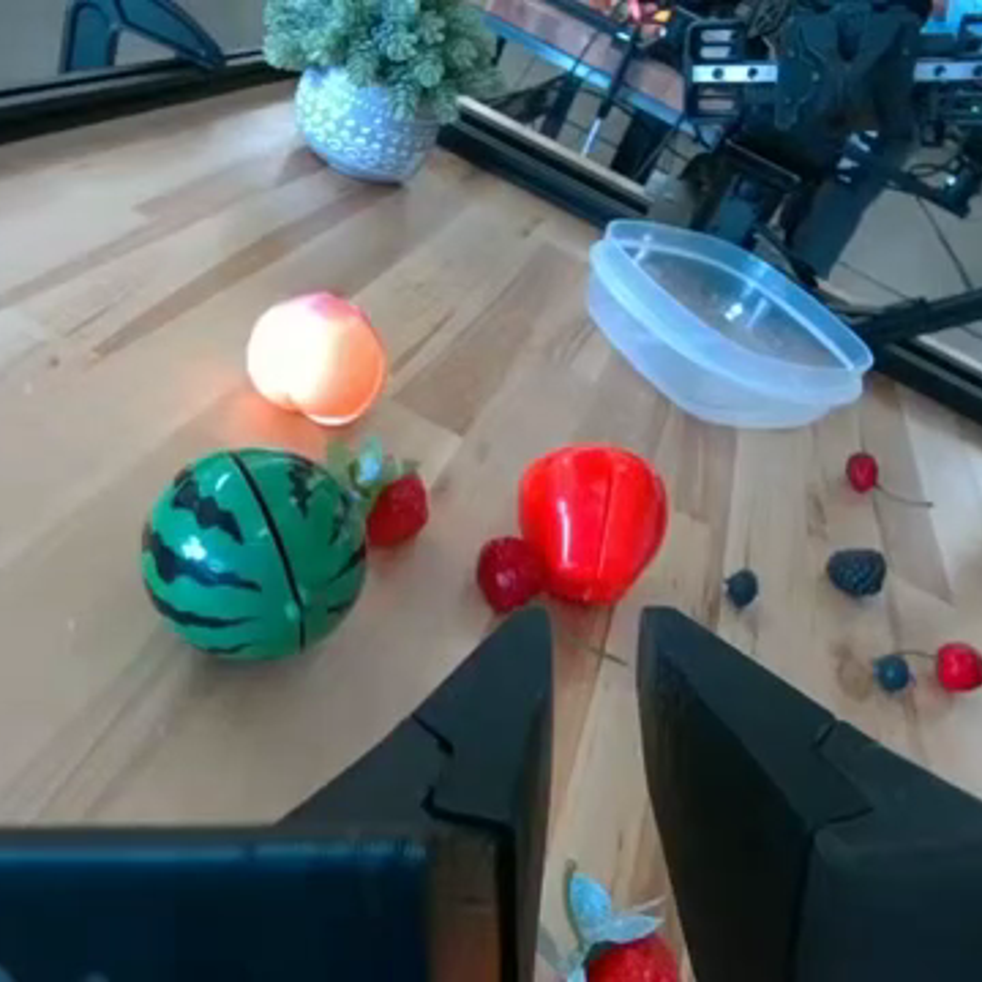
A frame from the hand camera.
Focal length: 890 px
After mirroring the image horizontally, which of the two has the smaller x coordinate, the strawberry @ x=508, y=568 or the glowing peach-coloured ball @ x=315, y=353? the strawberry
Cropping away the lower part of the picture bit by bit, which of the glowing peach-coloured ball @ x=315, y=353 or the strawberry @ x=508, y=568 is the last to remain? the glowing peach-coloured ball
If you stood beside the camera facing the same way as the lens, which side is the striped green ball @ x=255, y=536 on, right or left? left
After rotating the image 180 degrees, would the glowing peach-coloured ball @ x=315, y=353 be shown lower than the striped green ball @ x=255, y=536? yes
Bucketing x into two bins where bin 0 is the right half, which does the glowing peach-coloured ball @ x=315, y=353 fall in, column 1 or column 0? column 1
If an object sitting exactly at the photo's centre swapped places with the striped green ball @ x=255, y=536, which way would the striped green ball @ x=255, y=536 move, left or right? right
